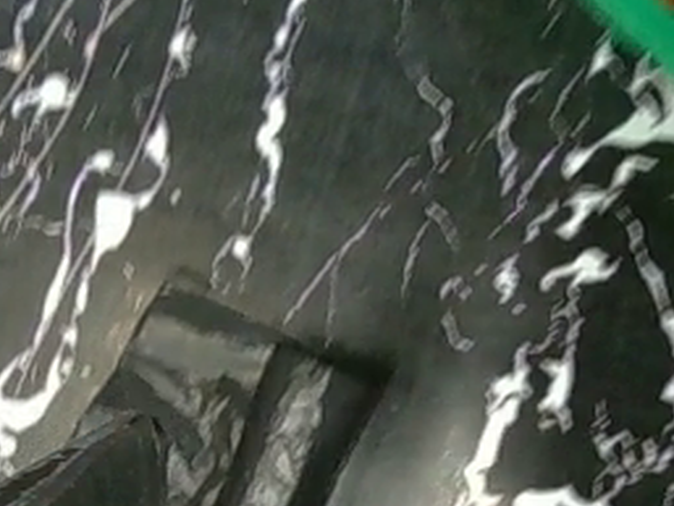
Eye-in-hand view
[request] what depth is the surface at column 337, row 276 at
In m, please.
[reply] Approximately 0.342 m.
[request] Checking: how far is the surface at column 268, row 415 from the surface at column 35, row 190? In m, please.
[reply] Approximately 0.117 m.
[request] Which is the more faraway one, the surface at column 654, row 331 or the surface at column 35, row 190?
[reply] The surface at column 35, row 190.
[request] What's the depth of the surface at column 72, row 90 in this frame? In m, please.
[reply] Approximately 0.367 m.
